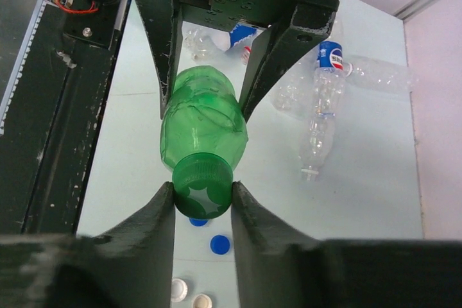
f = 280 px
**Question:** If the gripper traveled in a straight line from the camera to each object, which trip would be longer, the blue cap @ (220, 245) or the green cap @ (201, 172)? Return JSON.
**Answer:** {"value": "the blue cap"}

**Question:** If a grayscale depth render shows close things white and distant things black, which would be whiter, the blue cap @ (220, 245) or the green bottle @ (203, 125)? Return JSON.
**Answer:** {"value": "the green bottle"}

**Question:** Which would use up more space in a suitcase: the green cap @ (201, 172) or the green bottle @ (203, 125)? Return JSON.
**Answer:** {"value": "the green bottle"}

